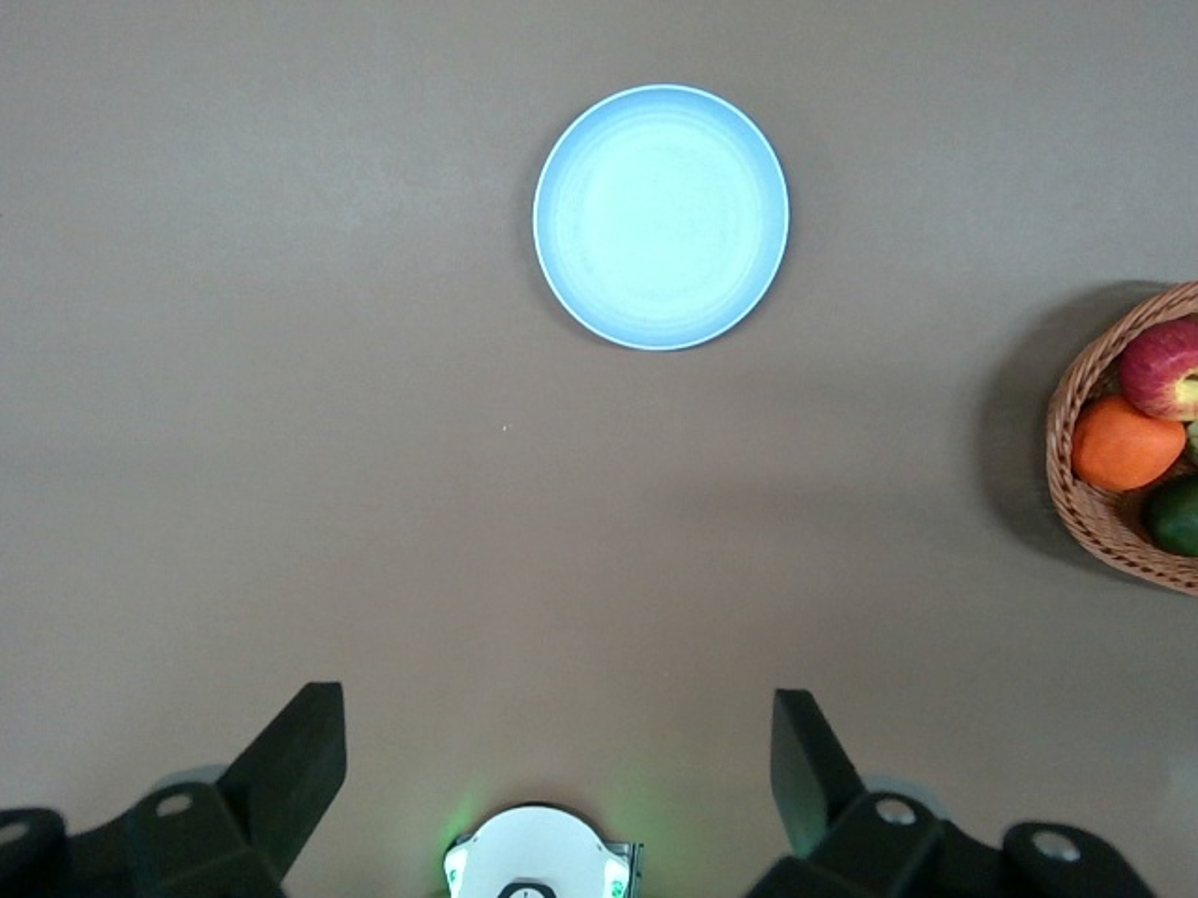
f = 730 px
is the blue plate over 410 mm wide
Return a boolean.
false
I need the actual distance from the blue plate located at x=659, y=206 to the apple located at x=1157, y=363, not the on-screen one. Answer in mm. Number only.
380
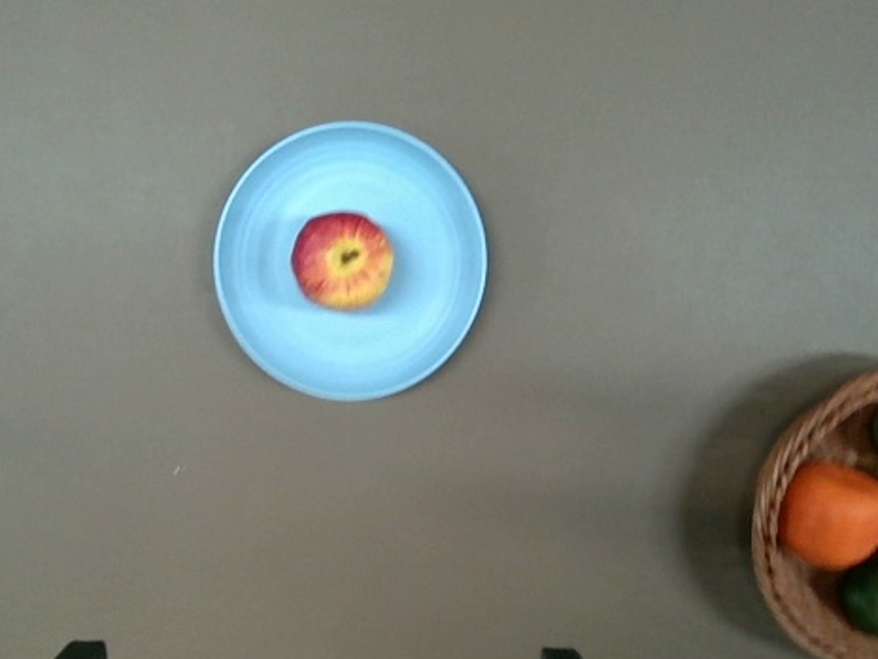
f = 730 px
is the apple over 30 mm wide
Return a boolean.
true
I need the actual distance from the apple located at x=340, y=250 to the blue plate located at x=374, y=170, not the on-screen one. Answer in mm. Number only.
87
